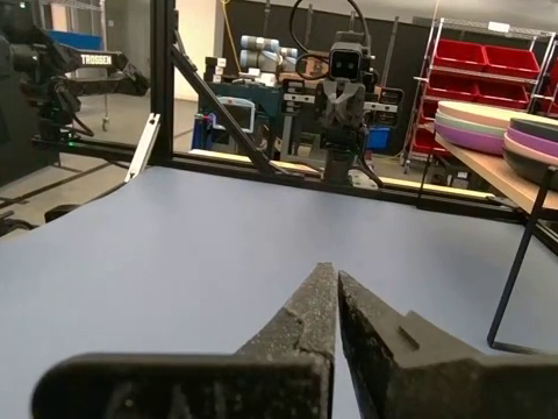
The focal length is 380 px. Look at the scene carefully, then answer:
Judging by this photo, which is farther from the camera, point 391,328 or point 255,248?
point 255,248

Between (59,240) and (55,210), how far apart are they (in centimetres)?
11.2

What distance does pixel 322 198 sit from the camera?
0.70m

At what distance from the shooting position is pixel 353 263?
1.582 feet

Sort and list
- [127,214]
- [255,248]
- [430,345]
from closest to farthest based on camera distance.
[430,345], [255,248], [127,214]

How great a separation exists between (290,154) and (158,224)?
101.84 inches

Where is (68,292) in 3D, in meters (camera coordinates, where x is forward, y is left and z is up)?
(0.364, 0.201, -0.079)

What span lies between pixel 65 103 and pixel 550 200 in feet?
2.62

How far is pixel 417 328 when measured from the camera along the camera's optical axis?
6.6cm

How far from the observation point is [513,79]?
139.98 inches

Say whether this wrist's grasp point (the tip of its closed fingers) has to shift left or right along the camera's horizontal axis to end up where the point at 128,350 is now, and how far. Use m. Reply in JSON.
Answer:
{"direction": "left", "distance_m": 0.135}

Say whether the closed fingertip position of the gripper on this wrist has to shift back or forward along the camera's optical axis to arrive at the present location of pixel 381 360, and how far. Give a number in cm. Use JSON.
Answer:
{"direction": "back", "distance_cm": 4.4}

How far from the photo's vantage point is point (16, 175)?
2.75 meters

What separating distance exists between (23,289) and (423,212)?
0.62 metres

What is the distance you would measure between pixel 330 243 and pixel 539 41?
4528mm

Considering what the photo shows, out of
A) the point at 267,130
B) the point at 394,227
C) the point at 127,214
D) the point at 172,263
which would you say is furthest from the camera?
the point at 267,130

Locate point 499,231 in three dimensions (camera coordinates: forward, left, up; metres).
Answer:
(0.651, -0.392, -0.038)

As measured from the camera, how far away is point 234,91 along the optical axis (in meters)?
2.60

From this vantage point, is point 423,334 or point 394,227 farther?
point 394,227

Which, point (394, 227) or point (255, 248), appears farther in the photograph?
point (394, 227)

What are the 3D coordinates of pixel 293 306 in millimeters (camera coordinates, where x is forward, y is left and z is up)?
(77, -3, -20)

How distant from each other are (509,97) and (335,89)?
389.8 cm

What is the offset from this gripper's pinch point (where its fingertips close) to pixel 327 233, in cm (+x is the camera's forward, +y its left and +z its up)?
(44.8, -5.7, -1.6)

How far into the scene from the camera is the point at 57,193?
2651 mm

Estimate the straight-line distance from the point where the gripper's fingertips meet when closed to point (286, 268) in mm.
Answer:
346

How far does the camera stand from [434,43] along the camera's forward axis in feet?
12.52

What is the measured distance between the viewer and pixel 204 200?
624 mm
